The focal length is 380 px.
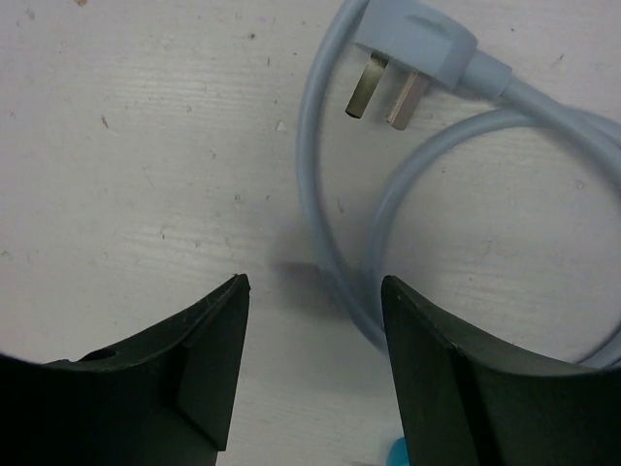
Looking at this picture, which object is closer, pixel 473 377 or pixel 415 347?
pixel 473 377

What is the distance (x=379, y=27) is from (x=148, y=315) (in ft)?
0.52

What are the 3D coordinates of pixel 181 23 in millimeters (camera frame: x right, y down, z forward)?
(-53, -84, 147)

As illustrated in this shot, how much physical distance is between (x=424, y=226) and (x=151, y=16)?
13.6cm

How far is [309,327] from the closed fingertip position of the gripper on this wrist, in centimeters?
3.3

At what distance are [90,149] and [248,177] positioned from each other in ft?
0.24

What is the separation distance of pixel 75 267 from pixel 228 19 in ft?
0.44

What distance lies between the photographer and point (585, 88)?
0.13 meters

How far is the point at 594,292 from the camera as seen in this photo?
15.1 cm

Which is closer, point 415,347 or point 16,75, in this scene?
point 415,347

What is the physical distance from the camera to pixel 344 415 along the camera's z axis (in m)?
0.18

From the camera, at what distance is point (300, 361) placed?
0.18 meters

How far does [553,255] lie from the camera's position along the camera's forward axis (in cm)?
14.9

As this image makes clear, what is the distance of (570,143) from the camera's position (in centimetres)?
13.8

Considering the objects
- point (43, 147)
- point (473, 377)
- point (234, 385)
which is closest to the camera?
point (473, 377)

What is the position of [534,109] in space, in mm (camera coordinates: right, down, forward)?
(76, -46, 133)

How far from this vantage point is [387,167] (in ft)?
0.49

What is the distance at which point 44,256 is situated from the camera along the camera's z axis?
0.603 feet

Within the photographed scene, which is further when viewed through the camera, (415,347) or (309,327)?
(309,327)

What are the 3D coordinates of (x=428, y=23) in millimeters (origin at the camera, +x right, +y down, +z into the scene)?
(31, -61, 107)

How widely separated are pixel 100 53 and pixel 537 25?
16.7cm

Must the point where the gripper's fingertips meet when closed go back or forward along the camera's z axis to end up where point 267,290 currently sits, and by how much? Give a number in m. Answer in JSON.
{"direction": "forward", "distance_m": 0.022}

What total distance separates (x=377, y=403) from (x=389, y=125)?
12.5cm

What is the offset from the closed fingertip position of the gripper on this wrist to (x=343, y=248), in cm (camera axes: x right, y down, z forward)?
(1.2, -1.4, 1.2)

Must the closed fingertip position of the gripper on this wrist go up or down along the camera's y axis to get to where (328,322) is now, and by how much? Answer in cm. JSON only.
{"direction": "down", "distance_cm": 2.0}

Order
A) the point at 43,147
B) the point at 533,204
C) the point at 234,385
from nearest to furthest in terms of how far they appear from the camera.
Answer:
the point at 234,385
the point at 533,204
the point at 43,147

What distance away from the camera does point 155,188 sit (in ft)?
0.55
